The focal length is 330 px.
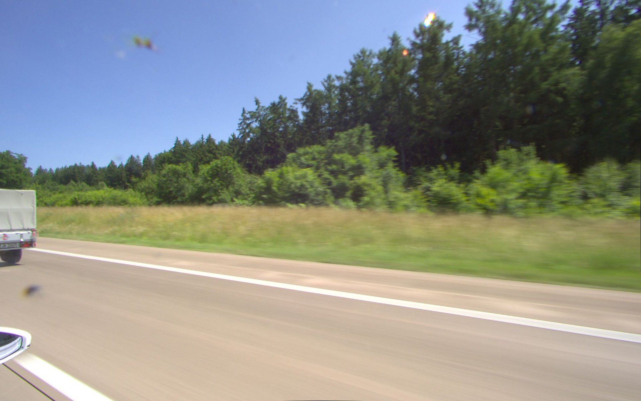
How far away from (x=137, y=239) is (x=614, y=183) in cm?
3428

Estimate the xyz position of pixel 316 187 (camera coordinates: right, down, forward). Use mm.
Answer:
(-396, -1757, 31934)

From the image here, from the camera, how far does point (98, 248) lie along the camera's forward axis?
13.0 meters

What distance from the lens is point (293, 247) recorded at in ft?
42.0

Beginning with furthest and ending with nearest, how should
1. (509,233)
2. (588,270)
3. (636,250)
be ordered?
1. (509,233)
2. (636,250)
3. (588,270)

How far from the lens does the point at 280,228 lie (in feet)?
51.3

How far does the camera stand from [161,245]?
1364cm

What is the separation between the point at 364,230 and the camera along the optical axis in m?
13.6

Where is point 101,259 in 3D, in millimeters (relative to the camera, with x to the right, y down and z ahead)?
(-6689, 1552, 9993)

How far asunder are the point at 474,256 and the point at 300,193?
2297 cm

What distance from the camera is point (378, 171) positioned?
1423 inches

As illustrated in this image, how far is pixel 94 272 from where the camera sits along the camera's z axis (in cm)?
804

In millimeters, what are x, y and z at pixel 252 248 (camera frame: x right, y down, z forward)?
(-2695, 1592, 13010)

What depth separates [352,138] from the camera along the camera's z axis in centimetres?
3770

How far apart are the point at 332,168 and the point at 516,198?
56.1 feet

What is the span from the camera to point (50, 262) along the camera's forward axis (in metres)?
9.44

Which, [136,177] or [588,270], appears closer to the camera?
[588,270]

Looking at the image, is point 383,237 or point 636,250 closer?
point 636,250

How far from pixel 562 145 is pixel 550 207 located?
2371 cm

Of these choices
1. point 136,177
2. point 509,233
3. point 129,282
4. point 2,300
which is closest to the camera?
point 2,300

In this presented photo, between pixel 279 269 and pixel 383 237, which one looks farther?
pixel 383 237

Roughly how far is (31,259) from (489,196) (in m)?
23.3

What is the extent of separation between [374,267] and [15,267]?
374 inches
